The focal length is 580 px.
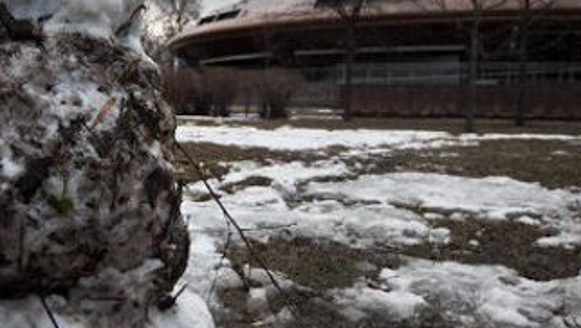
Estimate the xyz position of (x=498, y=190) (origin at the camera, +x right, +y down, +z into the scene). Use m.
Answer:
(2.28, 0.29, 6.89)

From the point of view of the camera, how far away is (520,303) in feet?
11.3

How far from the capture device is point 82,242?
124cm

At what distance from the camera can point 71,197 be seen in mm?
1216

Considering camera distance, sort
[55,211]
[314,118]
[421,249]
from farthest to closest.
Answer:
[314,118] > [421,249] > [55,211]

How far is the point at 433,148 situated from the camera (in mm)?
11274

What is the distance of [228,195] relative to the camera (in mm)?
5883

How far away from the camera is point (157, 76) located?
1537 millimetres

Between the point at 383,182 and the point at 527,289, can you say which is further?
the point at 383,182

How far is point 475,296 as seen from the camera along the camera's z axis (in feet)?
11.6

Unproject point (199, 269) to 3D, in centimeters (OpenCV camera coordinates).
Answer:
(-56, 64, 351)

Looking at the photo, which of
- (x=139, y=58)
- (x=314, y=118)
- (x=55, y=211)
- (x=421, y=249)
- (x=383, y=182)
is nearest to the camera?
(x=55, y=211)

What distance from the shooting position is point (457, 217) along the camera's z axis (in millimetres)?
5479

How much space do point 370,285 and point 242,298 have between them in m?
0.83

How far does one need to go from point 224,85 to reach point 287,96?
2768 millimetres

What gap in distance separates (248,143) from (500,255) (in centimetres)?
716

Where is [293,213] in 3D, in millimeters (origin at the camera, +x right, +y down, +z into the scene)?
(6, 446, 5287)

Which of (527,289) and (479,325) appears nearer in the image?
(479,325)

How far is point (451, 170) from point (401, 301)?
5.17 metres

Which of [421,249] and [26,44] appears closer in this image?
[26,44]

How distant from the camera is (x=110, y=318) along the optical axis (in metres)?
1.32

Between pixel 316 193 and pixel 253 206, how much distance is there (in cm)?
100

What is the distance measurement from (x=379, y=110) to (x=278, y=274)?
82.5 ft
